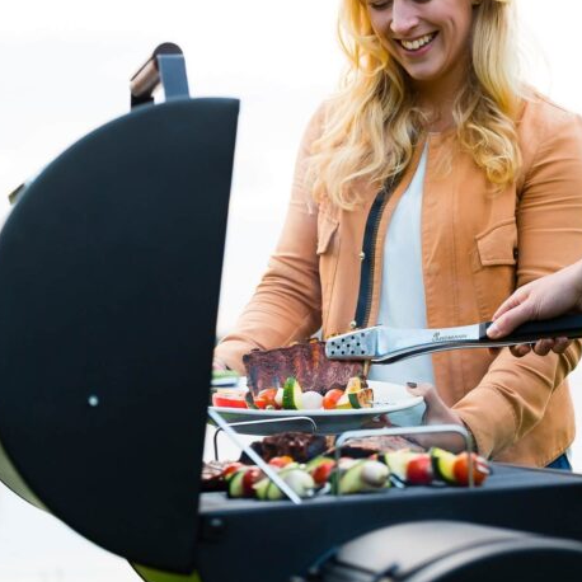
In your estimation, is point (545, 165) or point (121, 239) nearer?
point (121, 239)

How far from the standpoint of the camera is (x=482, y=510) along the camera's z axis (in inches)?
54.7

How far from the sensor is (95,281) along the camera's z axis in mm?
1264

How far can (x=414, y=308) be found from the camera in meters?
2.57

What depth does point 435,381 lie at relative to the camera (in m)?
2.53

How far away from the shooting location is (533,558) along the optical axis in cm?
115

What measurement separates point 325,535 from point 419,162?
148cm

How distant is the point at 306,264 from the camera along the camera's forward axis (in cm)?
282

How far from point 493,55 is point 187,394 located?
1.52 m

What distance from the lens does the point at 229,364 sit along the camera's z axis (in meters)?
2.36

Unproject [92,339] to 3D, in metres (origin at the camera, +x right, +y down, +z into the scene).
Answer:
(-0.22, 0.05, 1.26)

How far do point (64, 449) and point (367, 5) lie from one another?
159 centimetres

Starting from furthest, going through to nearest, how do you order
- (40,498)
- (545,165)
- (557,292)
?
(545,165) > (557,292) > (40,498)

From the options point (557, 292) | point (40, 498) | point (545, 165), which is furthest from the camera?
point (545, 165)

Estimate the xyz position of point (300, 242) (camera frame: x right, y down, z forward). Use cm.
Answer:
(2, -12, 282)

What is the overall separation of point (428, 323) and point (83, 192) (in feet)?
4.59

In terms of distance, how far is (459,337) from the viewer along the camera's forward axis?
1.76 meters

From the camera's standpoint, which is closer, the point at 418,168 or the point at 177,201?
the point at 177,201

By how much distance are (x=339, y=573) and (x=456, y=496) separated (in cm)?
21

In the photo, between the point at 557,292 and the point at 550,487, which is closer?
the point at 550,487

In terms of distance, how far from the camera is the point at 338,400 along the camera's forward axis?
183 cm

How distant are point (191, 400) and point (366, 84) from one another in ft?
5.27

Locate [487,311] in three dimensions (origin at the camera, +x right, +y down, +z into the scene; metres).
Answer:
(0.43, 0.05, 2.52)
